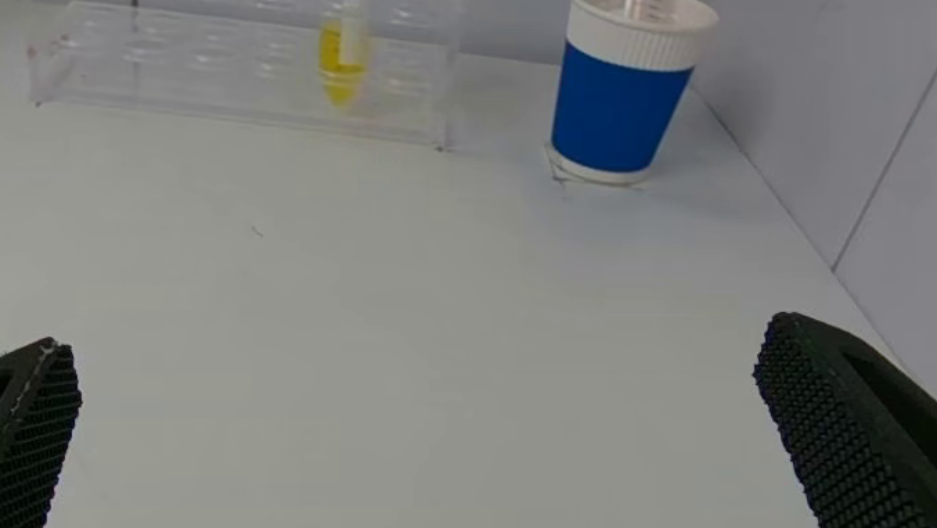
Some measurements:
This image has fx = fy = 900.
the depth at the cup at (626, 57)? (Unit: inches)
approx. 18.0 in
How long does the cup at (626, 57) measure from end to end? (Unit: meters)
approx. 0.089 m
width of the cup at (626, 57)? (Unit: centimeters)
approx. 6.3 cm
